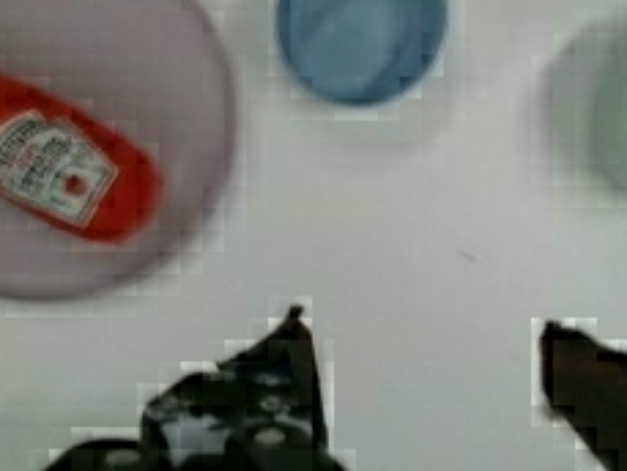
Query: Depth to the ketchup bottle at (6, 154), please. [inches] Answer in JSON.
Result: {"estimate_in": 19.4}
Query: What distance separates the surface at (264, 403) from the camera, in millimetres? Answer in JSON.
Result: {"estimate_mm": 122}
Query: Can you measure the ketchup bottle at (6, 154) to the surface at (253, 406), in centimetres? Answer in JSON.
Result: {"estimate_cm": 41.6}
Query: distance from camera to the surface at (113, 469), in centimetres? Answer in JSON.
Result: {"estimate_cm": 10.2}
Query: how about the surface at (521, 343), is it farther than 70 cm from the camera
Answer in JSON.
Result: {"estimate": false}
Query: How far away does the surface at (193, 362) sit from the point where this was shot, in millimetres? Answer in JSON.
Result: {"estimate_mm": 562}
